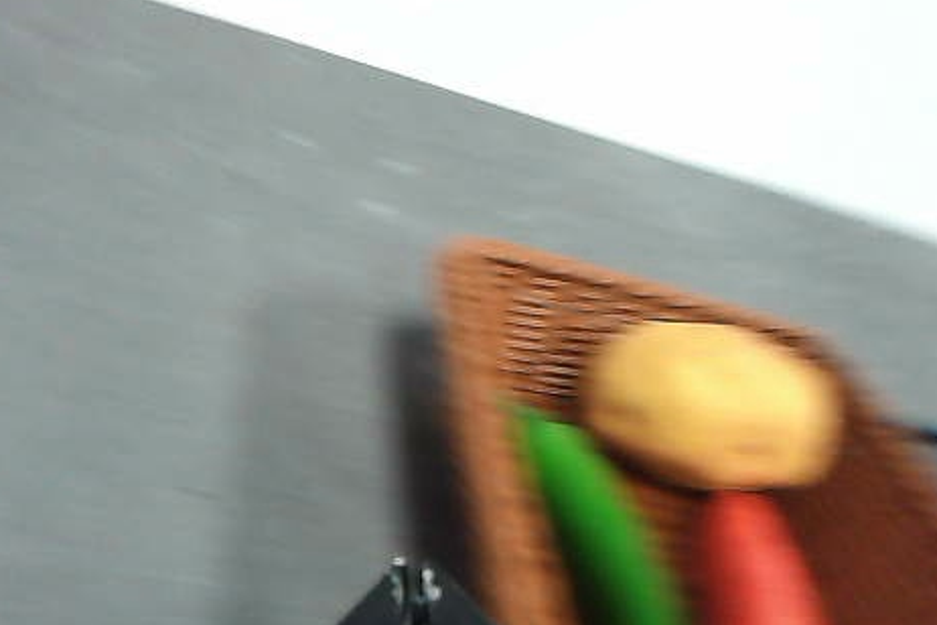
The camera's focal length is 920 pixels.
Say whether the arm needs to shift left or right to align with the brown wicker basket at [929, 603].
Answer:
right
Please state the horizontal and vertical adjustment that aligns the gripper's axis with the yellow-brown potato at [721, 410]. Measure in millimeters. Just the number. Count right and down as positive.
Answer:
[112, 48]
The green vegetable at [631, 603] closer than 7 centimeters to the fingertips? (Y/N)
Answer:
N
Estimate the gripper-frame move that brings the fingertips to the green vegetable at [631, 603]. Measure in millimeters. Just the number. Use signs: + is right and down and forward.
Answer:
[64, 78, 120]
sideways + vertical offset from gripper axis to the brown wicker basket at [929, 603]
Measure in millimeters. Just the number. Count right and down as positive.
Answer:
[176, 102]
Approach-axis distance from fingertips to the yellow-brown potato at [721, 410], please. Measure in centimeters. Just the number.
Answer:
20.0
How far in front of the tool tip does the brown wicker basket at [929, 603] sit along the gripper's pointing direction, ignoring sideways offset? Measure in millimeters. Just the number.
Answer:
158
